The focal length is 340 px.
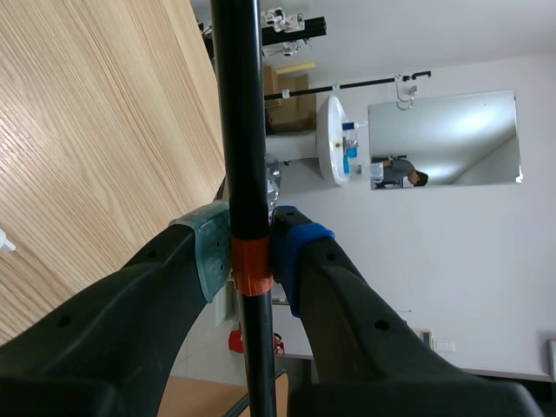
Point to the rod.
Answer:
(240,113)

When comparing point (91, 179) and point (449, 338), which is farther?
point (449, 338)

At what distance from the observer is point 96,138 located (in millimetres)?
321

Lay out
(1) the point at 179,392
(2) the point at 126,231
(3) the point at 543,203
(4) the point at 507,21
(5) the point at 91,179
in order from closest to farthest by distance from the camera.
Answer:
(5) the point at 91,179, (2) the point at 126,231, (1) the point at 179,392, (4) the point at 507,21, (3) the point at 543,203

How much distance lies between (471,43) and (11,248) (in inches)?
95.23

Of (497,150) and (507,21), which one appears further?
(497,150)

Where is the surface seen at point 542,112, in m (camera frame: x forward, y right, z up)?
(2.083, 1.611, 0.585)

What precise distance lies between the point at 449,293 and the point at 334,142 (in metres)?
1.215

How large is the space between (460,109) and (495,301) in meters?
1.244

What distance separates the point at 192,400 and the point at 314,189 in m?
1.840

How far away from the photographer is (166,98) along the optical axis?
428mm

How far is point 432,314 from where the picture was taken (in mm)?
2185

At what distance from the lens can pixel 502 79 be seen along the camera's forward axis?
2.155 m

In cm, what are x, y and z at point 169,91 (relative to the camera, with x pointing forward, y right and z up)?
(43.4, -14.6, 14.8)

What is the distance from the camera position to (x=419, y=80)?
90.81 inches

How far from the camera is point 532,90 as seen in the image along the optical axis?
210.4 centimetres

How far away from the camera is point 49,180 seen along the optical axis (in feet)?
0.900

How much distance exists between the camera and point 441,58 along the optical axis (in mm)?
2170
